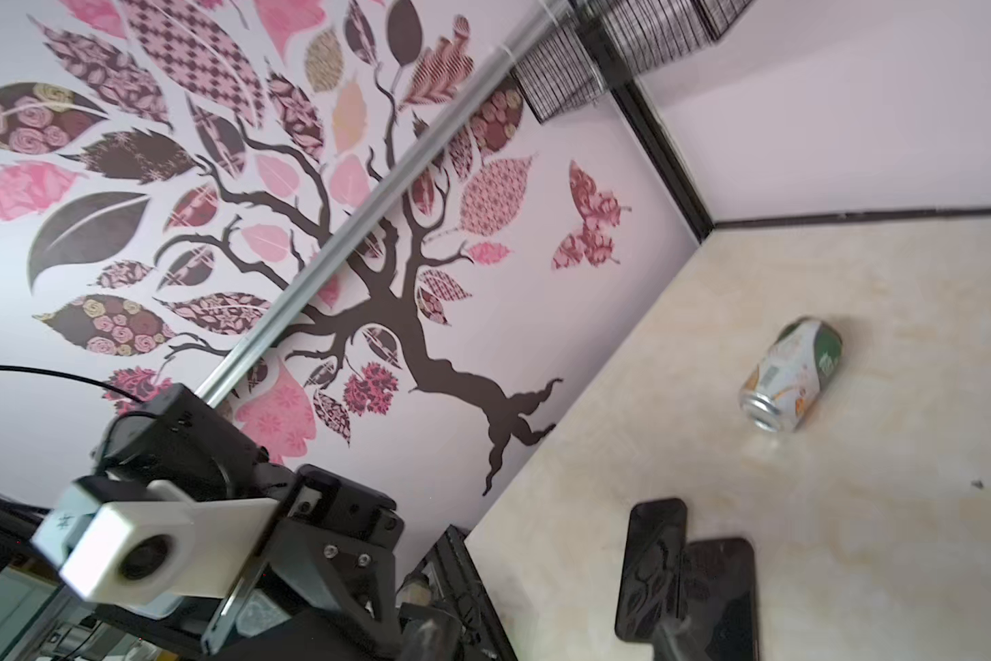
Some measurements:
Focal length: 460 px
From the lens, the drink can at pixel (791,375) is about 47.6cm away.
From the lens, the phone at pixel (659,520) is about 53.8cm away.
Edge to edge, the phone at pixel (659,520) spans 6.6cm.
